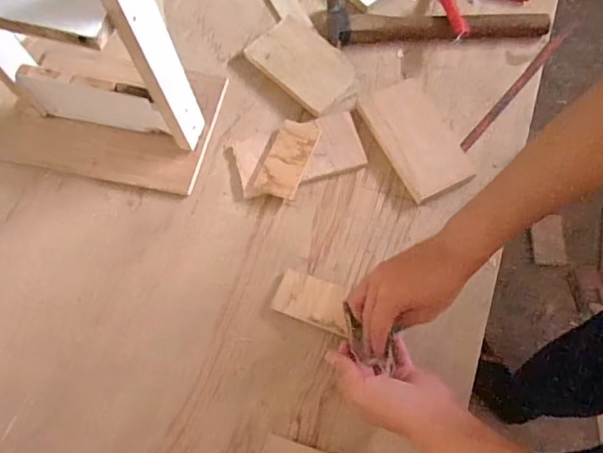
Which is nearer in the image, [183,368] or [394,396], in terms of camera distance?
[394,396]

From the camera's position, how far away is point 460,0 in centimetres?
68.4

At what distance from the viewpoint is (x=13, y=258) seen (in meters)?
0.612

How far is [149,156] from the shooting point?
0.628 metres

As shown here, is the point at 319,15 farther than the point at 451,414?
Yes

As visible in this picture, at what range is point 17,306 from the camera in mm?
589

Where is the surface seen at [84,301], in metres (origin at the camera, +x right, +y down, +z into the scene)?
(-0.253, 0.087, 0.590)

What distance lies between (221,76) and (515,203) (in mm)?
427

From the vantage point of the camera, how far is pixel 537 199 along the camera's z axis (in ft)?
1.382

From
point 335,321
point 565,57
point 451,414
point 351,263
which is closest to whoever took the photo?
point 451,414

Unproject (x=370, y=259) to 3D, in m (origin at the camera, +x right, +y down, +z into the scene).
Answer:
(0.082, 0.039, 0.575)

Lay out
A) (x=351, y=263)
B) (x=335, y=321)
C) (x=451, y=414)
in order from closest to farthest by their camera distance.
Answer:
(x=451, y=414) → (x=335, y=321) → (x=351, y=263)

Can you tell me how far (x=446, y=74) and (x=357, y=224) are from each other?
0.248 metres

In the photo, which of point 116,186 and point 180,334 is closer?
point 180,334

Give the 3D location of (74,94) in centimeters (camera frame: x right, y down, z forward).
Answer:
(-26.4, -15.5, 59.2)

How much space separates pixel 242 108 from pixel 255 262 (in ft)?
0.689

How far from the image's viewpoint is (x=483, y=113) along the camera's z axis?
63.6cm

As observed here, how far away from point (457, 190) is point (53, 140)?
0.513m

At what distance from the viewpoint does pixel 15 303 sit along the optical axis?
59.1 centimetres

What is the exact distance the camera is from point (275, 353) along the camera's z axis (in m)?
0.549

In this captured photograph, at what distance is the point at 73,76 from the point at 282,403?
0.445m

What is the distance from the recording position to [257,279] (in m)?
0.582

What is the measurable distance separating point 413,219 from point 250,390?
270 mm
